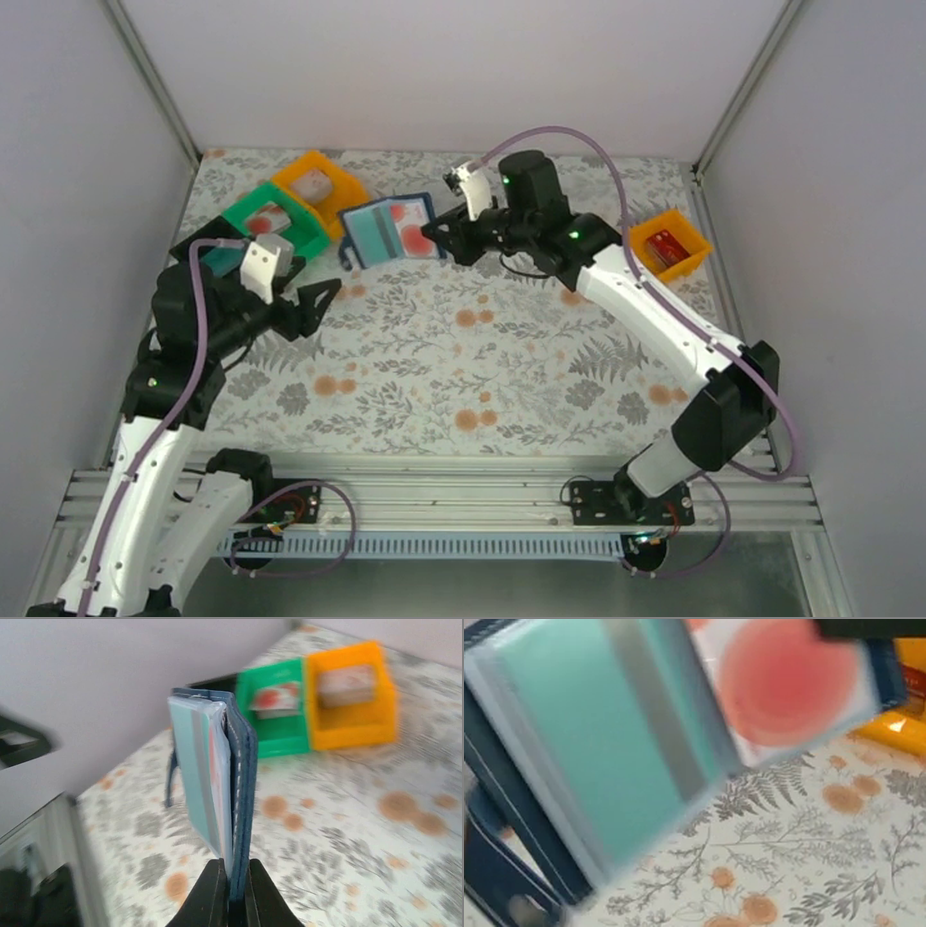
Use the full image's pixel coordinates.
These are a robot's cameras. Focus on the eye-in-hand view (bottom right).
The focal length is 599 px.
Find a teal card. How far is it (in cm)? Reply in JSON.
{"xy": [596, 722], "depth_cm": 18.9}
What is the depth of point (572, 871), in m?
0.201
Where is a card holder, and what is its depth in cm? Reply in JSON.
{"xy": [507, 748], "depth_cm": 18.1}
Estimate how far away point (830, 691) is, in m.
0.221
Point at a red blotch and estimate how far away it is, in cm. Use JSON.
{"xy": [775, 632], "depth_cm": 20.8}
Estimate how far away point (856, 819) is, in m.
0.571
